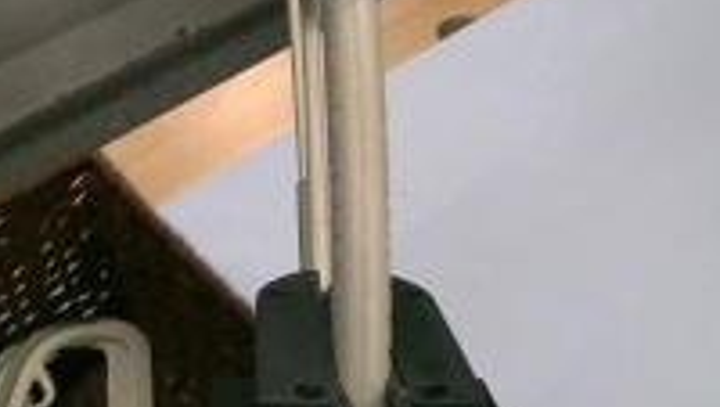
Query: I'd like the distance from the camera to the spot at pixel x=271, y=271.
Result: I'd estimate 17.7 inches.
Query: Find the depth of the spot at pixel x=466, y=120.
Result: It's roughly 21.8 inches from the lens.
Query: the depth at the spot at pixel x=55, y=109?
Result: It's roughly 60.7 inches from the lens.
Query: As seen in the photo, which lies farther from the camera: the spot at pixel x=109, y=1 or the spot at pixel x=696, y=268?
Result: The spot at pixel x=109, y=1 is the farther one.
